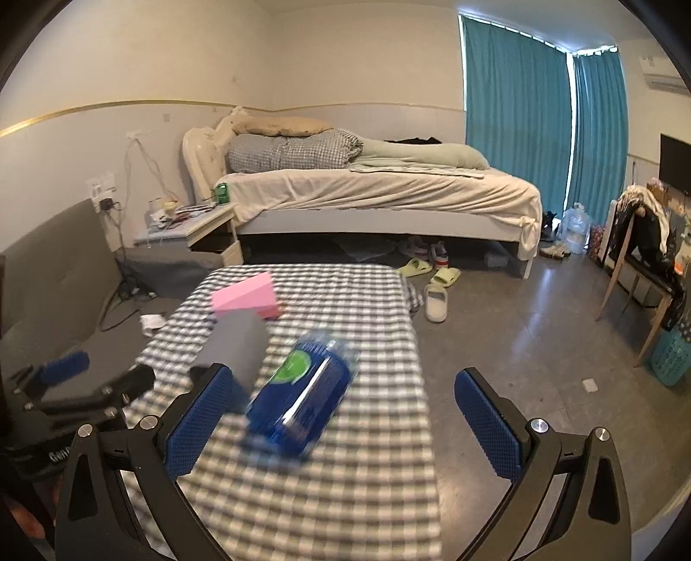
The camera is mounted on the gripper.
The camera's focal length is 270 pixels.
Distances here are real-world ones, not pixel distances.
The estimated distance from the point at x=276, y=469 to the point at x=474, y=374 is 198 millimetres.
Of the pair the cup near x=238, y=345 and the bottle near x=302, y=401, the one farther out is the cup.
Seen from the camera, the point at x=482, y=299 lies at a depth of 1277 millimetres.
The distance from the camera to the point at x=474, y=374 is 94 millimetres.
Of the point at x=423, y=119 and the point at x=274, y=333, the one nearer the lens is the point at x=274, y=333.
Between the point at x=276, y=469 and the point at x=163, y=180, the one closer to the camera is the point at x=276, y=469.
The camera is separated from the point at x=389, y=367 by 301 millimetres.
